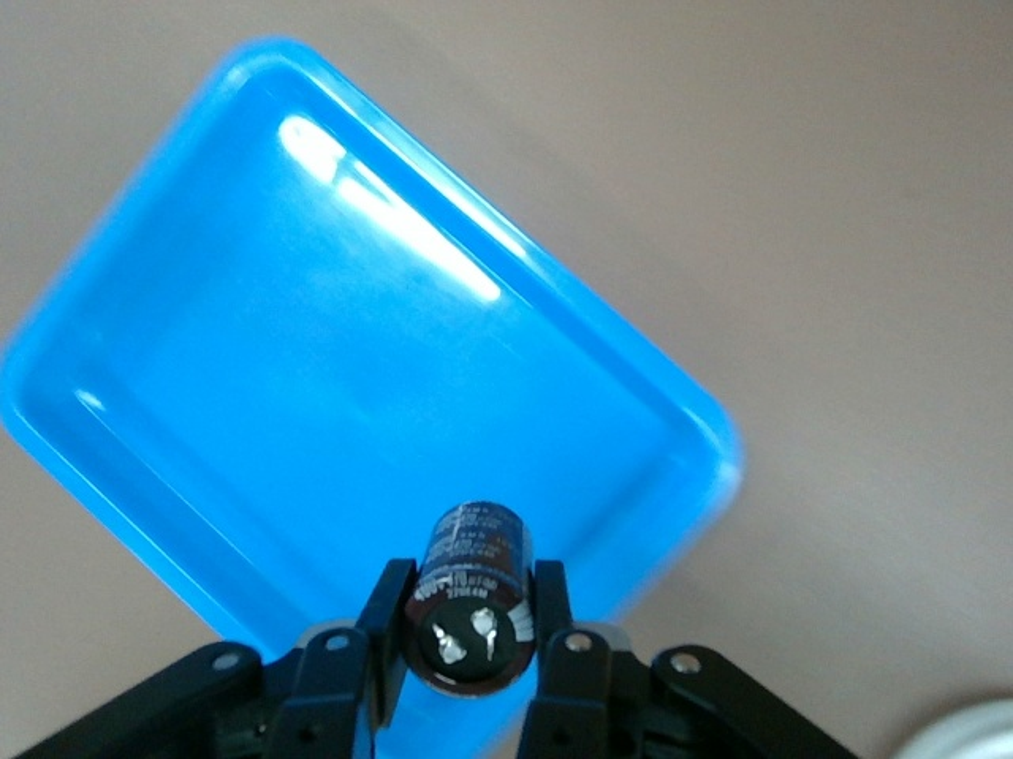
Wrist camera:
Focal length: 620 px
Judged by distance to the camera, the blue tray at x=304, y=348 versus the capacitor is farther.
Toward the blue tray at x=304, y=348, the capacitor must move in the image in this vertical direction: up.
To reach the blue tray at x=304, y=348, the capacitor would have to move horizontally in the image, toward the left.
